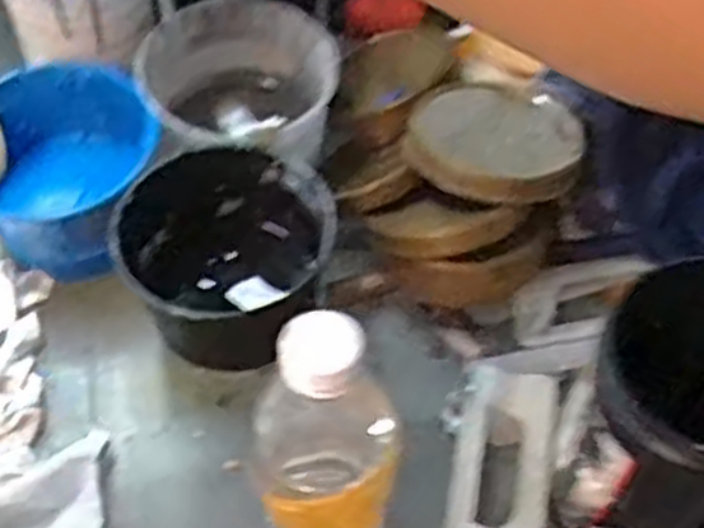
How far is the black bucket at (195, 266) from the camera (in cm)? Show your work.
Endpoints: (107, 244), (334, 244)
Actual size ≈ 13.8 cm
Apparent size = 334 - 107 = 227 px
Focal length ≈ 990 px
Depth = focal length * actual size / apparent size = 990 * 13.8 / 227 = 60.2 cm
